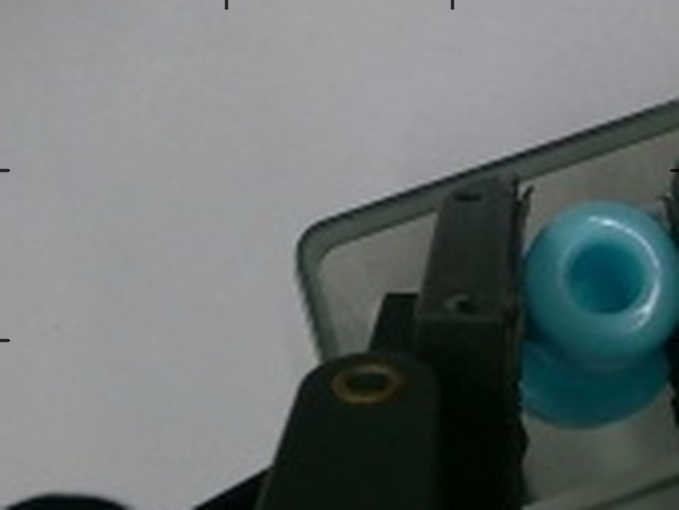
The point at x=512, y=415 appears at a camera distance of 3 inches.
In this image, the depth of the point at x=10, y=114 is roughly 8 inches.
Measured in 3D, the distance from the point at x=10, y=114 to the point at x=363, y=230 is 4 inches.
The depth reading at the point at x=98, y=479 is 7 inches.
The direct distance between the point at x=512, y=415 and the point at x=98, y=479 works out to 5 inches.
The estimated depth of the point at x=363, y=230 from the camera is 5 inches.
